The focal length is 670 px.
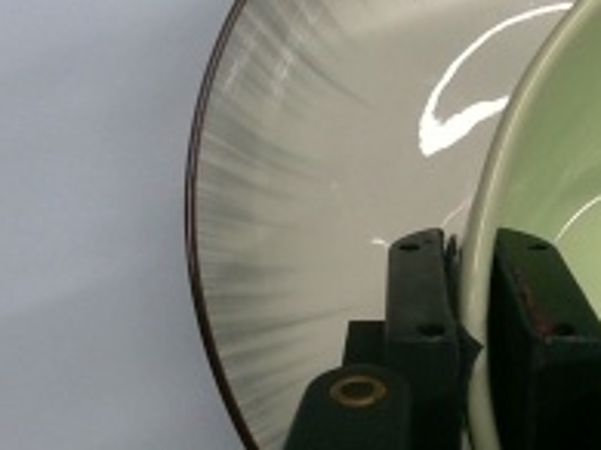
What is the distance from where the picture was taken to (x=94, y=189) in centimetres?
15.3

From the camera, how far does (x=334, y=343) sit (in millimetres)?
135

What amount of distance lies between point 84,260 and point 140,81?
0.042 metres

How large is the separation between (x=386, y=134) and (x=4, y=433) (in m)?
0.099

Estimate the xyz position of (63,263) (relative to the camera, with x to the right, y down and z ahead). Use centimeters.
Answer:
(-4.9, 0.8, 15.0)

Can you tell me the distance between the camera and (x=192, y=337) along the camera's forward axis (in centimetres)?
14.6

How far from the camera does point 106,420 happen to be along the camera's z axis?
0.142 m

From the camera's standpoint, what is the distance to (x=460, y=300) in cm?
8.5

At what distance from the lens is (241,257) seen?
12.6 cm

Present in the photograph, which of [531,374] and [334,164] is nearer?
[531,374]

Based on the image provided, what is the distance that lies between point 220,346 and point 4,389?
5.6 cm

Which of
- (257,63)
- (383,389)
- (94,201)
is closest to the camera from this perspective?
(383,389)

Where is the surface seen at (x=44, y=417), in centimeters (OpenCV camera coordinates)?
(-5.1, 3.9, 14.2)

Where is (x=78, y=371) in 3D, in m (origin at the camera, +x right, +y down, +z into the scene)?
(-0.045, 0.030, 0.144)

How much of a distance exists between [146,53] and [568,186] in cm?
9.9

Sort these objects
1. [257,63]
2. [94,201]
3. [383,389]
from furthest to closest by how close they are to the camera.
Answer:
[94,201], [257,63], [383,389]

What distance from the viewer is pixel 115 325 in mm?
147

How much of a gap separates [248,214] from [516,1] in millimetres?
81

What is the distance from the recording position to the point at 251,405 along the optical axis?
0.117 m

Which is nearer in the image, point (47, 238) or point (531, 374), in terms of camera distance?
point (531, 374)

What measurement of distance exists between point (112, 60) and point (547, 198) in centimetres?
10.2

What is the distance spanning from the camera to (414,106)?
0.487 feet
